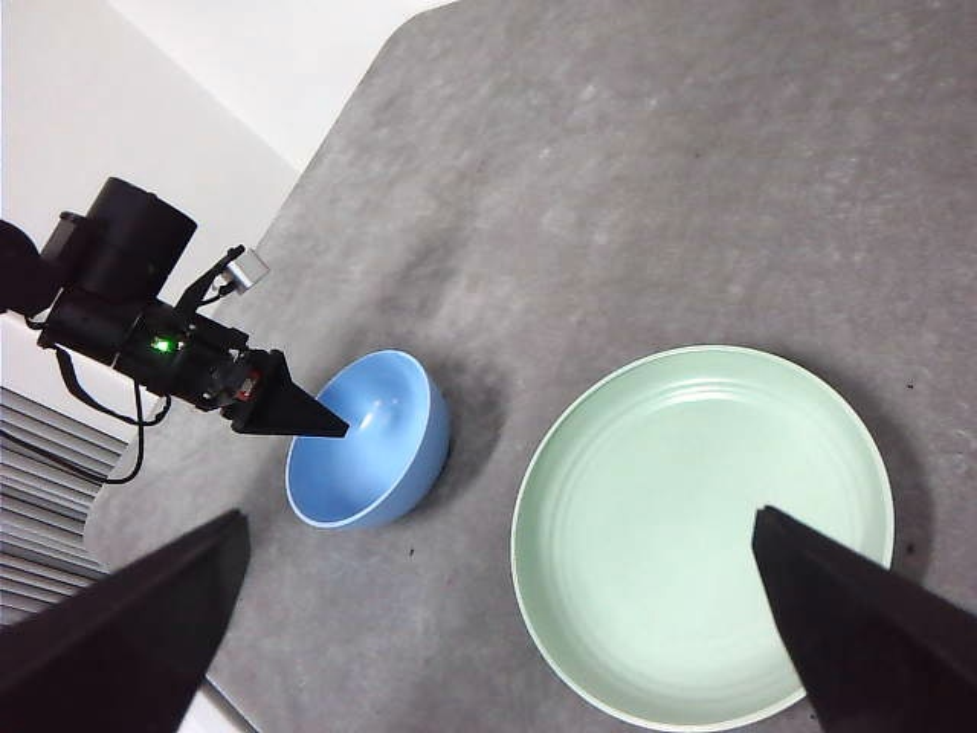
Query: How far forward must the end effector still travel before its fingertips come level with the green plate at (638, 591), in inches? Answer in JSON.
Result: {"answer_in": 7.6}
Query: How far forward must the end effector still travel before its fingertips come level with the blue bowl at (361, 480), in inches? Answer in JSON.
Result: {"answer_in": 13.7}
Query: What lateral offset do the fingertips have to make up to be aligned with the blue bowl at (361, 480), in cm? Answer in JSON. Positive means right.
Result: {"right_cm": -10.5}
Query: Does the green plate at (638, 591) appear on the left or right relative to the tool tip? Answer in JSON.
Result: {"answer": "right"}
